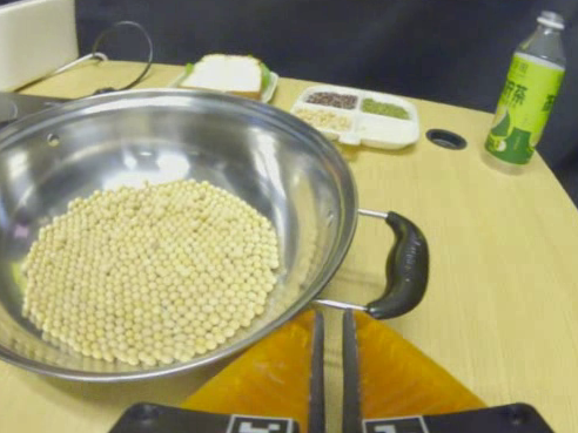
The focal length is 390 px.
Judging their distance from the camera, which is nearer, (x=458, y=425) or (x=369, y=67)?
(x=458, y=425)

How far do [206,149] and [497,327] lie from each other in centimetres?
26.3

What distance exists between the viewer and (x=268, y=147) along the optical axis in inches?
10.92

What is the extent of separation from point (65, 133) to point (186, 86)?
0.23 meters

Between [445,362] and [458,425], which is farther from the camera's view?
[445,362]

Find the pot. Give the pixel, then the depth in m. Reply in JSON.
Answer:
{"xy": [46, 173], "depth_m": 0.255}

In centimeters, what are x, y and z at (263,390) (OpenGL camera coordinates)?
(-0.8, -5.7, -9.9)

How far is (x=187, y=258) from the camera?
0.24 meters

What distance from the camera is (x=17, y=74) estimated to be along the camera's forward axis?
45.9 centimetres

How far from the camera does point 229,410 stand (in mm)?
90

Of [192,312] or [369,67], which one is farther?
[369,67]

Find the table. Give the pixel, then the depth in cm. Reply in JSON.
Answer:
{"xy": [528, 325], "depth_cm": 21.4}

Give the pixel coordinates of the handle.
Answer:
(402, 268)

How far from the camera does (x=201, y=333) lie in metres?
0.19

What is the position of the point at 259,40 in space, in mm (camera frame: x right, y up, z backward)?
(-67, 387, -666)

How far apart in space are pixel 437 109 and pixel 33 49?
2.287ft

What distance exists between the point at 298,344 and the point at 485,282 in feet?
0.62

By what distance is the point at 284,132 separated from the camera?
0.27 meters

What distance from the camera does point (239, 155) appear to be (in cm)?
28.8

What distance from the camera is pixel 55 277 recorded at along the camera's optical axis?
0.21 meters
